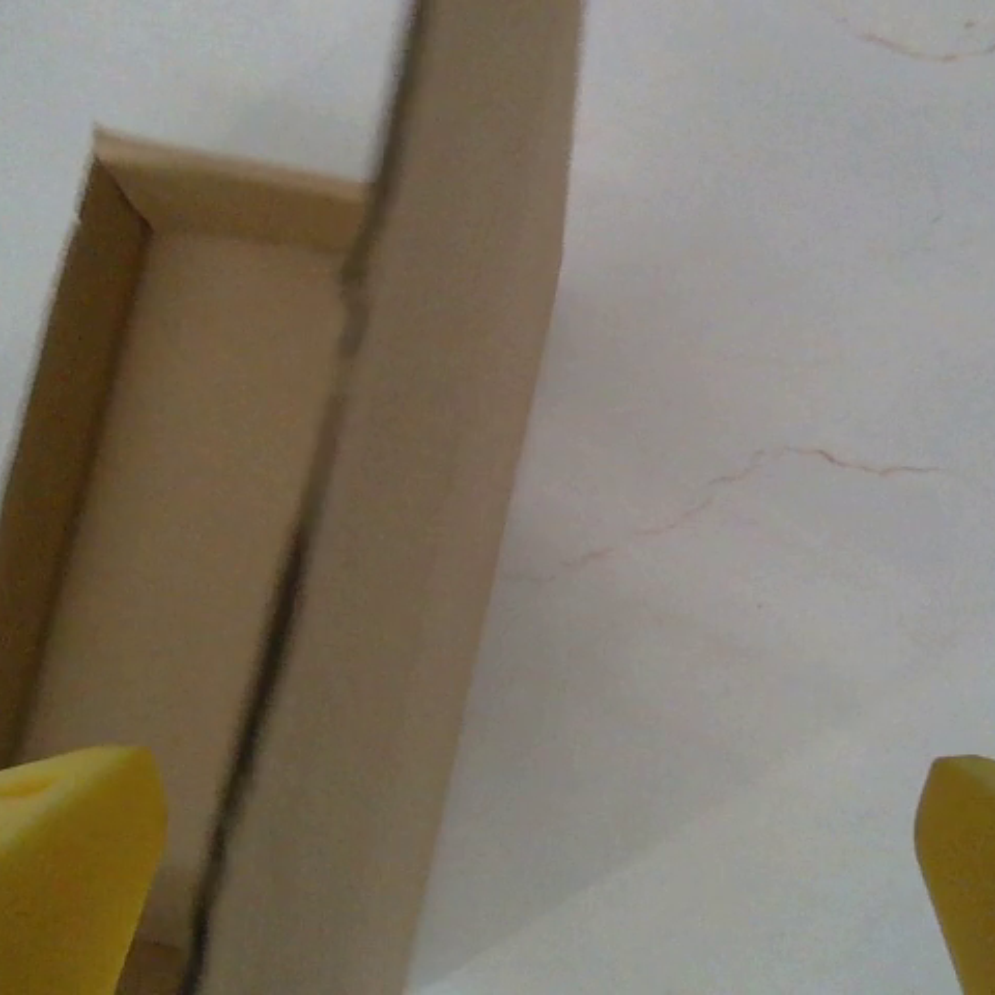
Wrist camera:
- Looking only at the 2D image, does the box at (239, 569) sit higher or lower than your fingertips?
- Higher
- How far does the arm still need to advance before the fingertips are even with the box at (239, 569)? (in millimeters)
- Approx. 190 mm
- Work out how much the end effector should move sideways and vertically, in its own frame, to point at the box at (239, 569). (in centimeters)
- 11 cm left, then 9 cm down
